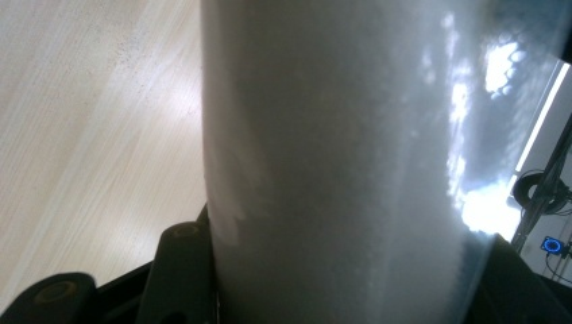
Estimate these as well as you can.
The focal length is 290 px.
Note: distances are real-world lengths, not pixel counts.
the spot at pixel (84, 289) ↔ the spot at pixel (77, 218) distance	22.6 centimetres.
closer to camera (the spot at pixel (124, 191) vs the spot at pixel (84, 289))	The spot at pixel (84, 289).
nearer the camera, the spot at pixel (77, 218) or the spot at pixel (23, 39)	The spot at pixel (23, 39).
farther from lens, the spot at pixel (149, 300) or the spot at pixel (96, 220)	The spot at pixel (96, 220).
